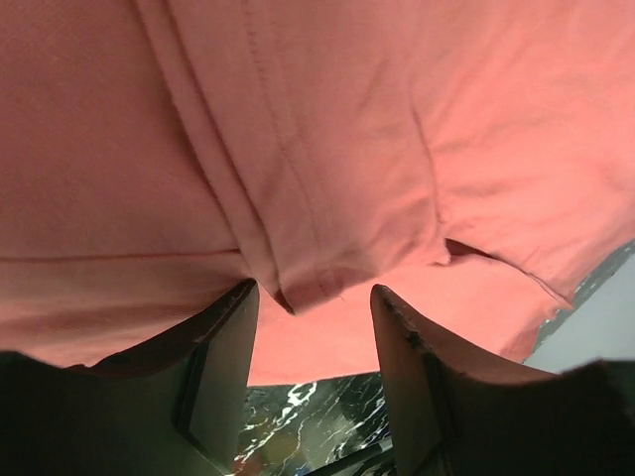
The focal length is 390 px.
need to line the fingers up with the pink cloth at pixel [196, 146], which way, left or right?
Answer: Left, judging by the image.
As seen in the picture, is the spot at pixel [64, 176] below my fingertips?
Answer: No.
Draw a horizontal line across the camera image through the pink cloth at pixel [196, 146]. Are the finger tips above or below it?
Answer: In the camera image, the finger tips are below the pink cloth at pixel [196, 146].
